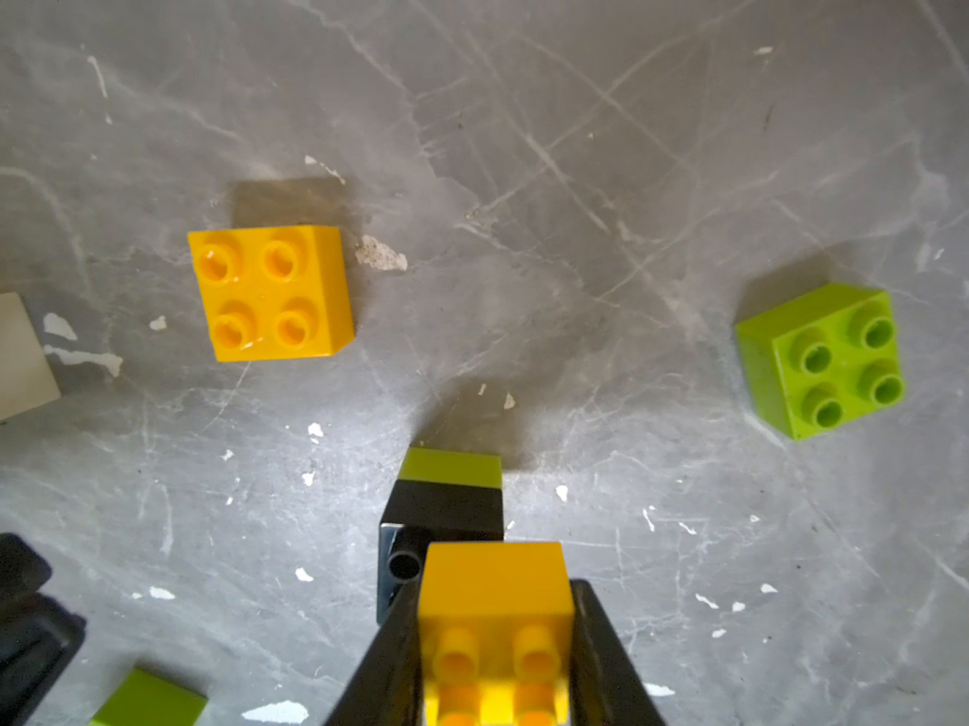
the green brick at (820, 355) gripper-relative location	right 87 millimetres, up 41 millimetres, forward 39 millimetres
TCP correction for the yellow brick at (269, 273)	left 54 millimetres, up 63 millimetres
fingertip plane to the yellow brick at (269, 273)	35 millimetres
